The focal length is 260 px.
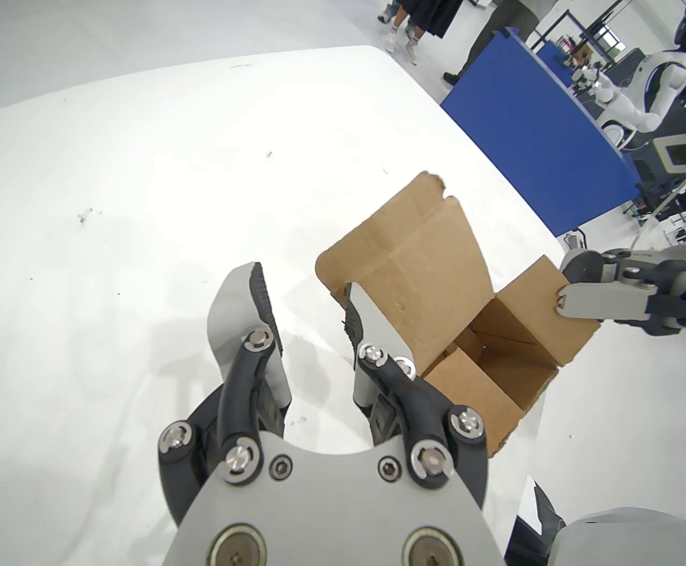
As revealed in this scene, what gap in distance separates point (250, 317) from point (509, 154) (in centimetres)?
103.5

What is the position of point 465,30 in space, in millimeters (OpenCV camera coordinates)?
(1913, -3735, 3397)

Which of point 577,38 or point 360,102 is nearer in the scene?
point 360,102

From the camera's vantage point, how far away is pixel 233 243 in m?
0.219

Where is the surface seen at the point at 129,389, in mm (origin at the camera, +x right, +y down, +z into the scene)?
(-127, 63, 154)

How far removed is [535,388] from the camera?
0.548 feet

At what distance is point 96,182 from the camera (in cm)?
18.9

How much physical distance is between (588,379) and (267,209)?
2.367 meters

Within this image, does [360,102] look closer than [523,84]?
Yes

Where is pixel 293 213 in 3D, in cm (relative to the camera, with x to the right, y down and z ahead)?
(-4.0, -7.6, 25.8)

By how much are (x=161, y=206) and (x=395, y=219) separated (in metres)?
0.193

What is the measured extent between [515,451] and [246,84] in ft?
1.718

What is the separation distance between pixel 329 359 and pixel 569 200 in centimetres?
102.2

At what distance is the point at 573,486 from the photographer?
1.211 meters

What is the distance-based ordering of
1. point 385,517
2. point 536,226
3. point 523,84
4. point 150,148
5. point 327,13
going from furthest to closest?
point 327,13, point 523,84, point 536,226, point 150,148, point 385,517

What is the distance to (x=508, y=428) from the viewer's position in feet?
0.474

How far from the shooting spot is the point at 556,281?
0.505 ft

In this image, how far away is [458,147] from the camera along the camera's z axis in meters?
0.473

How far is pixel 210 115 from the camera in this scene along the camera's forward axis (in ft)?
0.850

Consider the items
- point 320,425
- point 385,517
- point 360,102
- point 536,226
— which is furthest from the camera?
point 536,226

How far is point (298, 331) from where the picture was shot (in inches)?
8.45

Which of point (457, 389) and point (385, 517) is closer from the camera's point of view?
point (385, 517)

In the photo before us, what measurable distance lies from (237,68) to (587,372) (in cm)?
245.7
